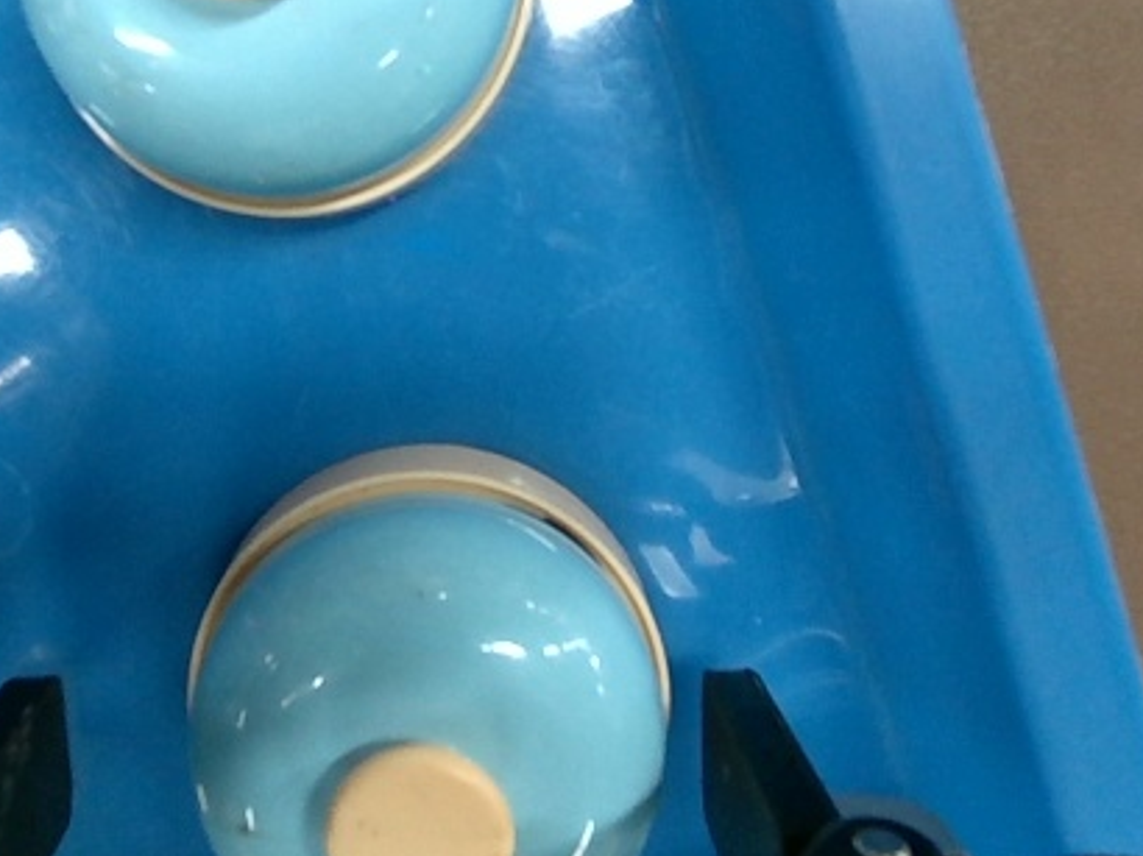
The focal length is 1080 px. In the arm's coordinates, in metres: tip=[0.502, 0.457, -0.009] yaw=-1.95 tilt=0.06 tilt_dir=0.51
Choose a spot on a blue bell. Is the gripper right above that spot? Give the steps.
Blue bell: pixel (427, 720)
Where the gripper would land: (384, 692)
Gap right in the image ≈ 0.010 m
Gap up in the image ≈ 0.019 m (measured parallel to the ground, though from here the point appears below the landing spot)
Image right, in the arm's axes = (cos(yaw), sin(yaw)) = (cos(-1.95), sin(-1.95)) = (-0.370, -0.929)
Image up, in the arm's axes = (-sin(yaw), cos(yaw)) = (0.929, -0.370)
Move = gap right * image right + gap up * image up = 0.010 * (-0.370, -0.929) + 0.019 * (0.929, -0.370) = (0.014, -0.016) m
Goal = tip + move = (0.502, 0.457) + (0.014, -0.016) = (0.516, 0.441) m
Distance to move = sqrt(0.014^2 + (-0.016)^2) = 0.021 m
Lined up (within 0.02 m)? 0.021 >= 0.02, so no
